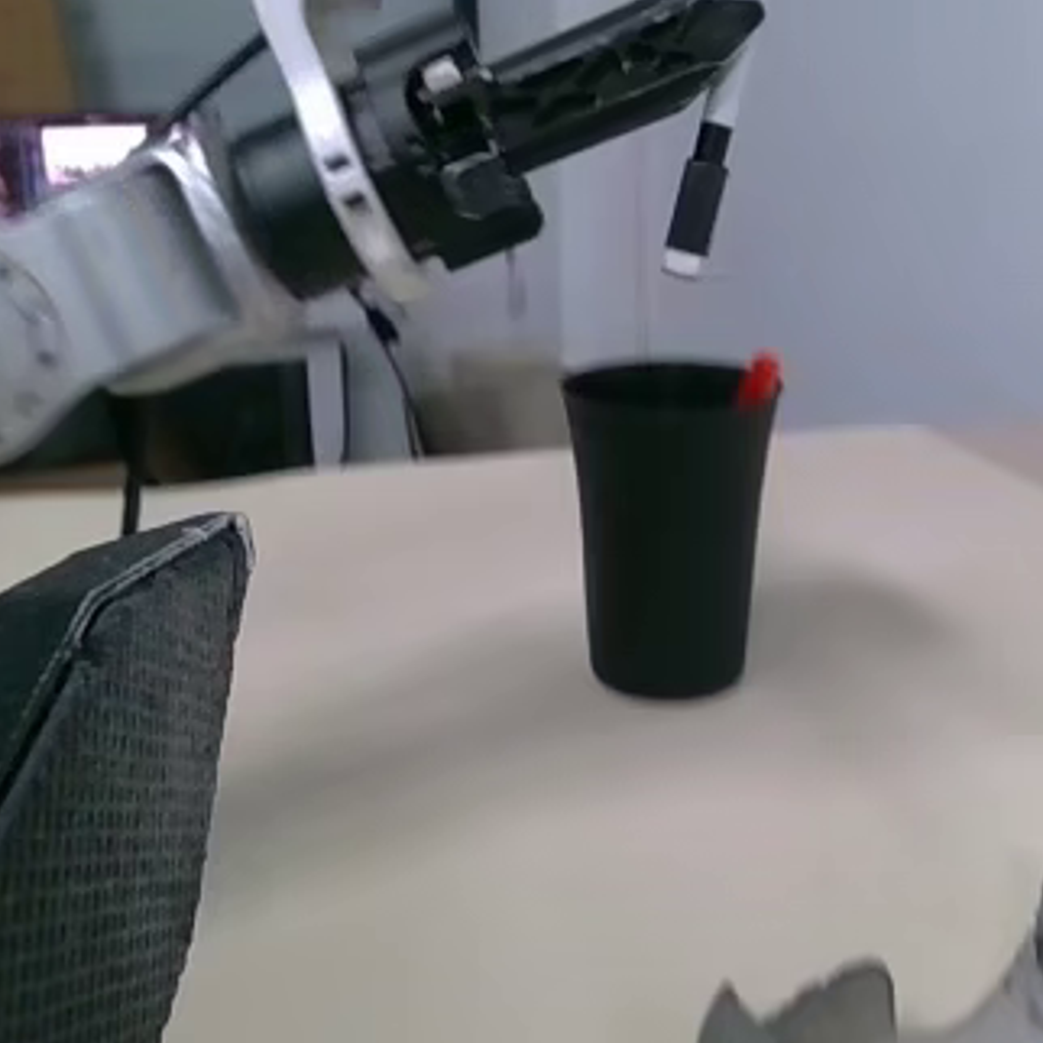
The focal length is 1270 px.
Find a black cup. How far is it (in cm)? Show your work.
Position in the image: (672, 581)
Edge pixels: (584, 531), (756, 531)
Size in pixels = 756 - 584 = 172 px
Actual size ≈ 6.4 cm
Distance = focal length * actual size / size in pixels = 1270 * 6.4 / 172 = 47.3 cm
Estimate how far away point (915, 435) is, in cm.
82.4
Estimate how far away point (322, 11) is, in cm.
30.9
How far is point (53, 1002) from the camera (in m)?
0.06
